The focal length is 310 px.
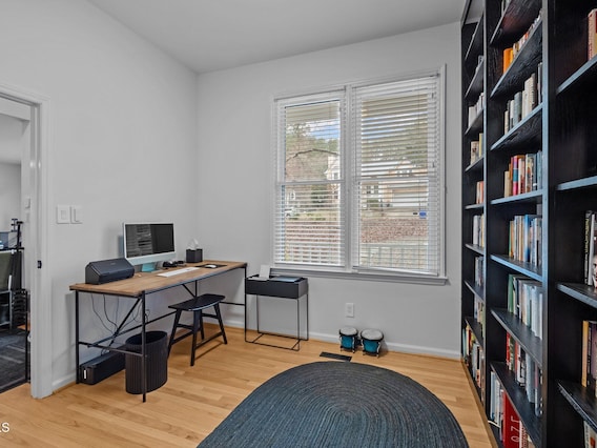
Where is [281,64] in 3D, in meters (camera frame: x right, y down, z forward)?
(-0.17, -1.65, 3.17)

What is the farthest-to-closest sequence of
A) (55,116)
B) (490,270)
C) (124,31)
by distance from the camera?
(124,31) > (55,116) > (490,270)

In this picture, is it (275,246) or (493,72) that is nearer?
(493,72)

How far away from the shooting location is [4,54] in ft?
6.37

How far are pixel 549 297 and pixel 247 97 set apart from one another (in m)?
3.14

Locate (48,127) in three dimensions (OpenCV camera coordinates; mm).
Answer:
(-1701, -658, 2168)

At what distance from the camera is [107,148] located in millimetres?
2591

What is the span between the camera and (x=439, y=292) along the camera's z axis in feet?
8.65

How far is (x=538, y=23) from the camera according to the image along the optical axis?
114 centimetres

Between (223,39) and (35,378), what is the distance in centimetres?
305

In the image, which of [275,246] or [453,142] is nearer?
[453,142]

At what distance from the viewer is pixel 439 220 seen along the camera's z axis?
263 centimetres

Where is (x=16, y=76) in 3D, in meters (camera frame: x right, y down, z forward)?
(-1.77, -0.93, 2.00)

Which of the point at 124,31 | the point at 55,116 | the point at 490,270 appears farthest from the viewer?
the point at 124,31

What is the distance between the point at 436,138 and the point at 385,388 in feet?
6.77

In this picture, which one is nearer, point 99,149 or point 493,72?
point 493,72

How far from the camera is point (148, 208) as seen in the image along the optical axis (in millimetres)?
2967

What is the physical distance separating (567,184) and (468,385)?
184 centimetres

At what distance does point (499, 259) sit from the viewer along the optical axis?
1564 millimetres

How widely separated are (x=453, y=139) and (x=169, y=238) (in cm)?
273

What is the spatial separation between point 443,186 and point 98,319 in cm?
305

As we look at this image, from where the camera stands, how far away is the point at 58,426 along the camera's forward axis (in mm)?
1847

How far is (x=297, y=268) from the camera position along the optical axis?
3110 millimetres
